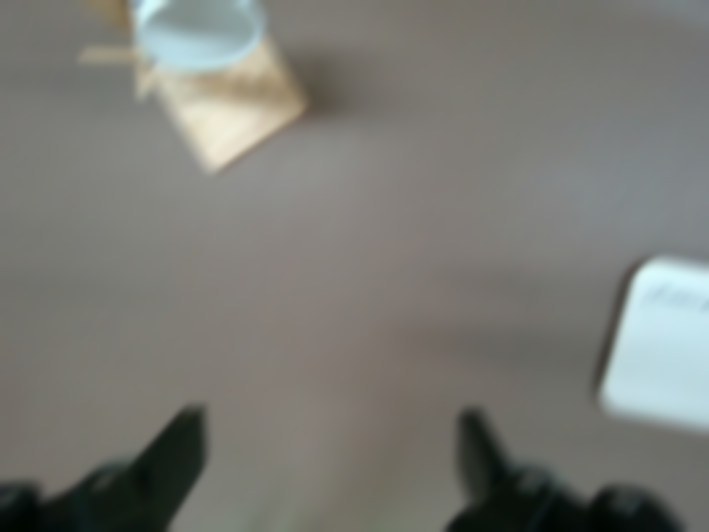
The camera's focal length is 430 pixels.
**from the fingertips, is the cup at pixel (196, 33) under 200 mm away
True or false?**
False

